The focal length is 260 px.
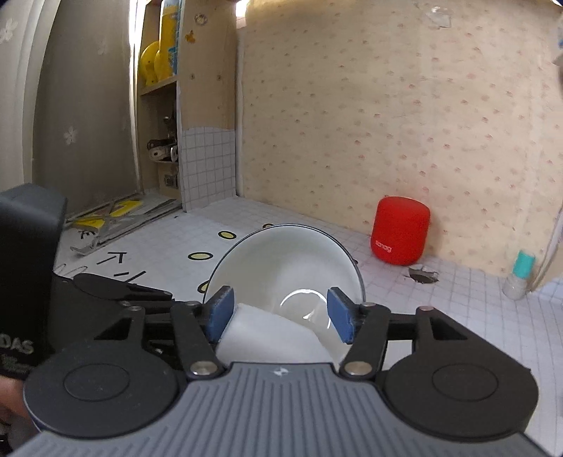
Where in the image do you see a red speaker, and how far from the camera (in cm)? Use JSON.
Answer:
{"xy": [399, 230], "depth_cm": 30.2}

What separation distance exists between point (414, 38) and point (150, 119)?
56.1 centimetres

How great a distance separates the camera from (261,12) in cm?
36.7

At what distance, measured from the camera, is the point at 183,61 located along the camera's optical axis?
364 mm

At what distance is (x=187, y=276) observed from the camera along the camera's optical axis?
0.930 ft

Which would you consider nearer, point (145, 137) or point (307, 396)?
point (307, 396)

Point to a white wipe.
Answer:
[271,334]

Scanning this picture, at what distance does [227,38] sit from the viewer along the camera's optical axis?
0.41 metres

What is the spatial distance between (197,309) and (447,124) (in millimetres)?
345

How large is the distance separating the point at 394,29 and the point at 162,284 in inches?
17.30

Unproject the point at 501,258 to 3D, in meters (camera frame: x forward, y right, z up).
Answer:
(0.271, 0.303, -0.040)

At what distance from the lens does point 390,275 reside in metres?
0.30

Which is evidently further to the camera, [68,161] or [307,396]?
[68,161]

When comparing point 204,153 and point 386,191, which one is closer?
point 386,191

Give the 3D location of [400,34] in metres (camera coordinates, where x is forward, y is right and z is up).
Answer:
(0.256, 0.159, 0.264)

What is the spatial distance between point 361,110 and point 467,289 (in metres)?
0.28

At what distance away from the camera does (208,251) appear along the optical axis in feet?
1.11

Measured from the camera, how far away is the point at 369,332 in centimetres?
7.3

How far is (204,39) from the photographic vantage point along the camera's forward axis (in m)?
0.37
